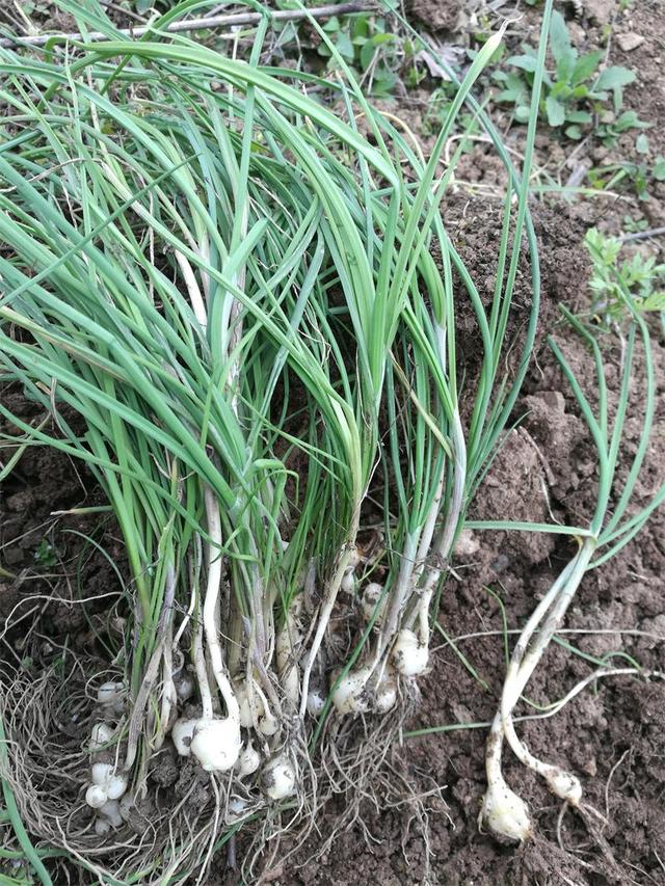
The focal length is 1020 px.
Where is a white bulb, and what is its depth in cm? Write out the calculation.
Pixel: (505, 812)
Opposite edges: (489, 785), (523, 841)
Size in the image = √((523 − 489)² + (841 − 785)²) = 66 px
Physical size ≈ 2.2 cm
Depth = focal length × physical size / size in the image = 1020 × 2.2 / 66 = 34.0 cm
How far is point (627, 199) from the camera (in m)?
0.45
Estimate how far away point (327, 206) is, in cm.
30.5
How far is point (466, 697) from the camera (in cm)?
36.4
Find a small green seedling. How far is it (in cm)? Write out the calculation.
Pixel: (572, 88)
Opposite edges: (507, 61), (646, 124)
Size in the image = √((646 − 507)² + (124 − 61)²) = 153 px
Physical size ≈ 6.8 cm
Depth = focal length × physical size / size in the image = 1020 × 6.8 / 153 = 45.3 cm
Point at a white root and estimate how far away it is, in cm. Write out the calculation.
Pixel: (207, 728)
Opposite edges: (211, 489), (217, 770)
Size in the image = √((217 − 211)² + (770 − 489)²) = 281 px
Physical size ≈ 8.4 cm
Depth = focal length × physical size / size in the image = 1020 × 8.4 / 281 = 30.5 cm
